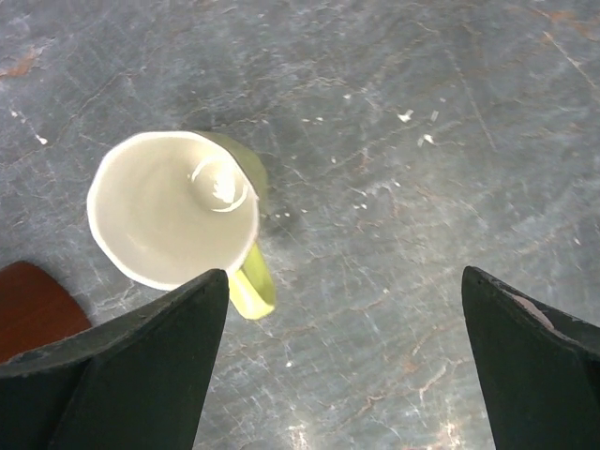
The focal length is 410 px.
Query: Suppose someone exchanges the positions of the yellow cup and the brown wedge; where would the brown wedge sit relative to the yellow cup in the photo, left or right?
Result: Right.
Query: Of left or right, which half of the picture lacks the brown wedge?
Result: Right.
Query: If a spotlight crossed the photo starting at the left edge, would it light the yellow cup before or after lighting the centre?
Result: Before.
